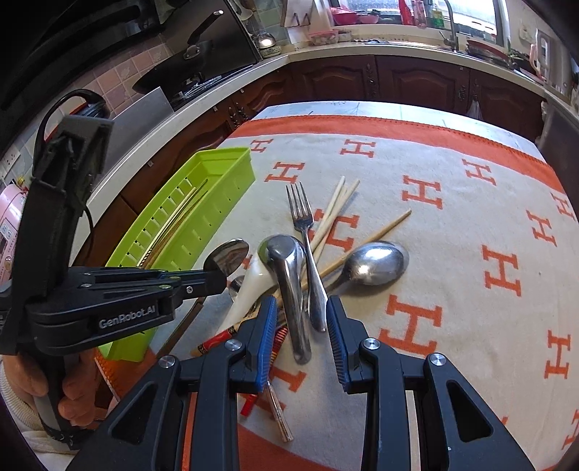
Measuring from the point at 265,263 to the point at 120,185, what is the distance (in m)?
0.358

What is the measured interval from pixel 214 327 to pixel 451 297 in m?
0.205

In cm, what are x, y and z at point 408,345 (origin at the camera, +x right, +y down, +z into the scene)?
(7.9, 7.0, 13.6)

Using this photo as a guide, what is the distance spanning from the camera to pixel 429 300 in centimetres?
15.0

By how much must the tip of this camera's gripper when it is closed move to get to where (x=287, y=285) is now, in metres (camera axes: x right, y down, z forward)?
(-0.010, -0.010, 0.032)

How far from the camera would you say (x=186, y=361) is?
6.9 centimetres

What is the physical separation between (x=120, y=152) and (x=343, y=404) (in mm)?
552

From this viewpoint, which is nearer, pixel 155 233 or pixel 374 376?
pixel 374 376

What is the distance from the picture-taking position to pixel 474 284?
14.3 centimetres

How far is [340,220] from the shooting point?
21.6 centimetres

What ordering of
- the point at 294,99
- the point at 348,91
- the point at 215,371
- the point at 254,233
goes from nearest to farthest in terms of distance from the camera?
the point at 215,371
the point at 254,233
the point at 348,91
the point at 294,99

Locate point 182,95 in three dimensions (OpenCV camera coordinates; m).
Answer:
(-0.337, -0.442, 0.458)

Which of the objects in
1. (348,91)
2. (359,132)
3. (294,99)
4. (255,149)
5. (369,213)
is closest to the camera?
(369,213)

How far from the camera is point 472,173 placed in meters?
0.210

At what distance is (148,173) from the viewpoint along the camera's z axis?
1.219 feet

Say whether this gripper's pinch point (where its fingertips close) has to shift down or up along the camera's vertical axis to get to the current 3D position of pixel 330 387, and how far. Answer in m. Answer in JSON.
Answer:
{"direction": "down", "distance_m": 0.061}

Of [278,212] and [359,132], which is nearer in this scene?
[278,212]

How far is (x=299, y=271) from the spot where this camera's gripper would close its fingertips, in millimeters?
45

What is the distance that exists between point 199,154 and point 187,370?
33.2 centimetres

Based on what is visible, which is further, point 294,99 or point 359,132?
point 294,99

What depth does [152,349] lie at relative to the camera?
179mm

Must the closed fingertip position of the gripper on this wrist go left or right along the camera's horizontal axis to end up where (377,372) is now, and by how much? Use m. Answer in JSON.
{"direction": "right", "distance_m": 0.026}

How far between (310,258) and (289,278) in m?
0.029

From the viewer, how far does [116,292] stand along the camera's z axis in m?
0.078

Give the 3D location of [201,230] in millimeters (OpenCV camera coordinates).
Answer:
(-108, -20, 229)

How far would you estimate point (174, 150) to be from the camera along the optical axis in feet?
1.361

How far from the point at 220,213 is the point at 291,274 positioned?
13.7 centimetres
